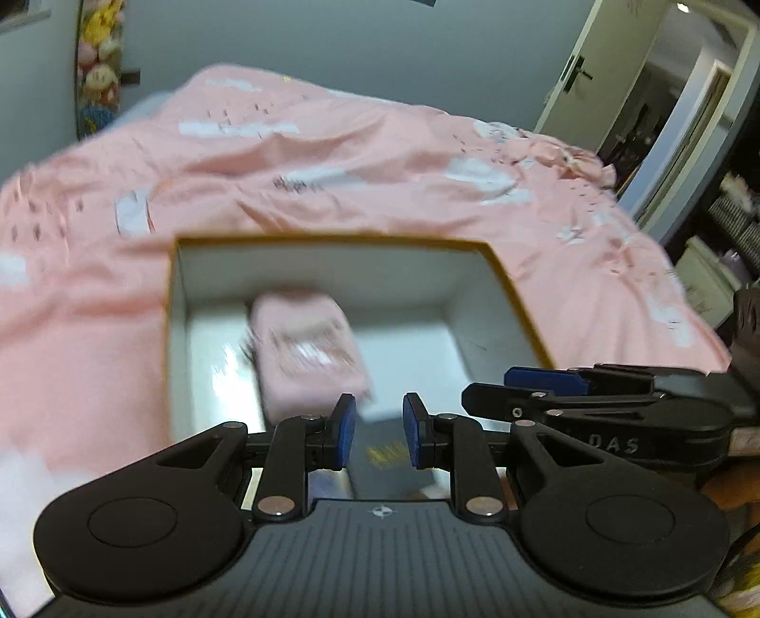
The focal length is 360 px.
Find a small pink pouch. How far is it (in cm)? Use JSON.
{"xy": [309, 352], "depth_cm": 28.4}
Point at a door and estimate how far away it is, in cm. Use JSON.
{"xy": [575, 72], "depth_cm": 144.5}
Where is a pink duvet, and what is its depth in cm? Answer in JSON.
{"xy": [333, 171], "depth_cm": 53.3}
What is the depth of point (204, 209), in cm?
36.5
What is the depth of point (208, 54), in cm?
129.0
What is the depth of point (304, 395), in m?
0.259
